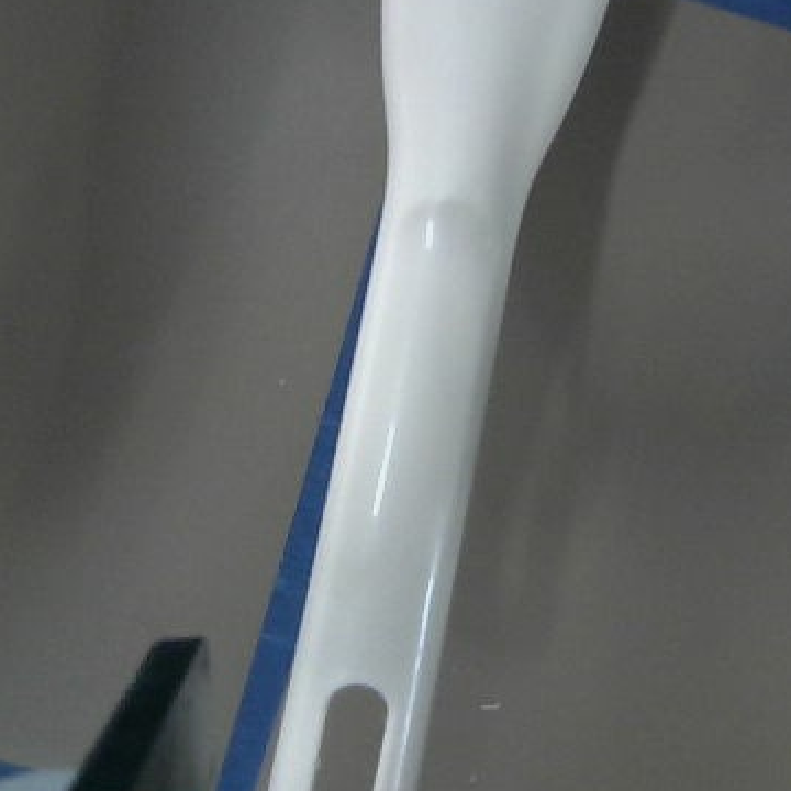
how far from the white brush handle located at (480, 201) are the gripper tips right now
7.4 cm
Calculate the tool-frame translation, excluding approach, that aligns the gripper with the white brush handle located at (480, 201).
left: 0.5 cm, then up: 7.2 cm
